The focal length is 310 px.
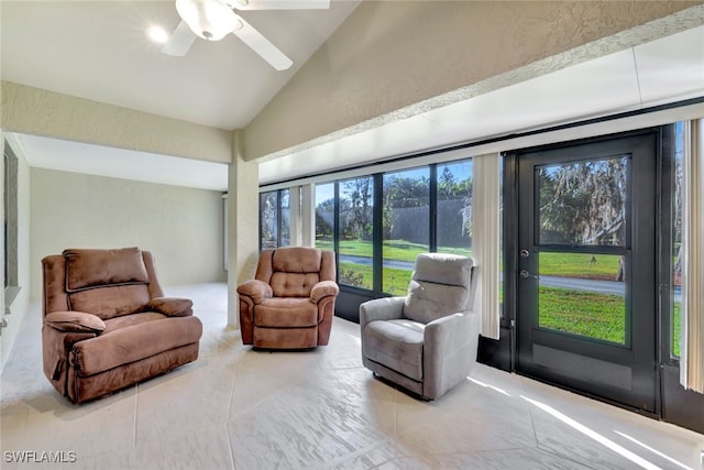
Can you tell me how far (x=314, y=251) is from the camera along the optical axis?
3.82 m

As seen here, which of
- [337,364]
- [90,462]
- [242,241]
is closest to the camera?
[90,462]

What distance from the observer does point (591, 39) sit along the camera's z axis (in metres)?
1.28

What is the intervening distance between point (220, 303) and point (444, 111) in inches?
177

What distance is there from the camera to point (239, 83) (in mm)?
2947

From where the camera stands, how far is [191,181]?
20.1 ft

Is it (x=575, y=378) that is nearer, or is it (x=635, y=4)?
(x=635, y=4)

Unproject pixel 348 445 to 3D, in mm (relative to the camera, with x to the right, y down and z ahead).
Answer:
(-22, 1208, 1767)

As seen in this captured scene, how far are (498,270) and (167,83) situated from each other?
3.46 meters

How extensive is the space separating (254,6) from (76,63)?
190 centimetres

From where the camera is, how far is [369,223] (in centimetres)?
421

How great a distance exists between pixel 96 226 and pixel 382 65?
612cm

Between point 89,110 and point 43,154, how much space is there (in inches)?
91.7

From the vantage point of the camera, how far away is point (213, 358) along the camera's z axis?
2951 millimetres

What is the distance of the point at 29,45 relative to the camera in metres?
2.22

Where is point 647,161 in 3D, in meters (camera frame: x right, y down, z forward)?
(2.08, -0.52, 2.16)

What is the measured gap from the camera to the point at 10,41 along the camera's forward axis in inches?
85.5

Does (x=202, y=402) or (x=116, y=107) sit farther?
(x=116, y=107)

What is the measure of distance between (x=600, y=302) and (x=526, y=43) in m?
2.04

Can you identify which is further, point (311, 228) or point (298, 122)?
point (311, 228)

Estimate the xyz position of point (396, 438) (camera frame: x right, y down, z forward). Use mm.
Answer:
(265, 1211, 1827)

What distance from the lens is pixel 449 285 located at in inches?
108

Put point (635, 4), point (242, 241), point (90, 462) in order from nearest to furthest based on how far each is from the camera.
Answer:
point (635, 4), point (90, 462), point (242, 241)
